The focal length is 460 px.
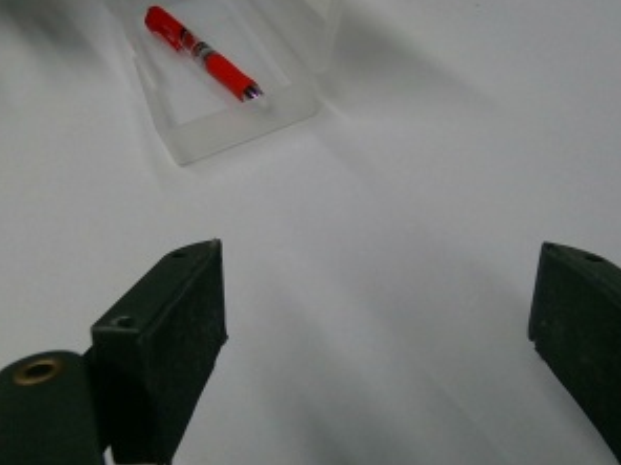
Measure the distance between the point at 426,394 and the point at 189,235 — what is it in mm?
104

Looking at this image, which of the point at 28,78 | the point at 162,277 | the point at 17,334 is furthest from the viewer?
the point at 28,78

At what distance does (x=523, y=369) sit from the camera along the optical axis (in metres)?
0.125

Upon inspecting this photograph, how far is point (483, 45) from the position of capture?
0.223 metres

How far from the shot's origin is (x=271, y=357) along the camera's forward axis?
0.141m

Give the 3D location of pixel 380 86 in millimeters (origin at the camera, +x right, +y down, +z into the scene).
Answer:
(34, -69, 215)

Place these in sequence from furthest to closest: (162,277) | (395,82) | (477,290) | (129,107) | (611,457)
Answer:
(129,107)
(395,82)
(477,290)
(611,457)
(162,277)

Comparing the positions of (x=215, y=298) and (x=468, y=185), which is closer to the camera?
(x=215, y=298)

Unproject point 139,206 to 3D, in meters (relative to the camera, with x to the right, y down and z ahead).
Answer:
(-0.071, -0.011, 0.192)

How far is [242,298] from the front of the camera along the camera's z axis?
0.155 metres

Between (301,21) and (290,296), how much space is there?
0.145m

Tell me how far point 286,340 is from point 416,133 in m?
0.104

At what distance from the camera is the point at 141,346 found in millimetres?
65

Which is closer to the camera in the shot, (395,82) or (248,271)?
(248,271)

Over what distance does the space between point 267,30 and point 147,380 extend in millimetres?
243

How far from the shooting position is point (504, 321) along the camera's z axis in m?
0.134

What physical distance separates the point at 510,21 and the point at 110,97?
0.215 m

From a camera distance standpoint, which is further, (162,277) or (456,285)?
(456,285)

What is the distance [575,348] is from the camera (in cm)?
8.2

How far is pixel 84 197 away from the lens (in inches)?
7.92

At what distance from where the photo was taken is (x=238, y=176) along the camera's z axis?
0.193 meters

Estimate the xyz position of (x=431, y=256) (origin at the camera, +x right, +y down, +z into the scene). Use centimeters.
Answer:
(4.1, 0.8, 15.3)

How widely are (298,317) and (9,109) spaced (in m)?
0.219
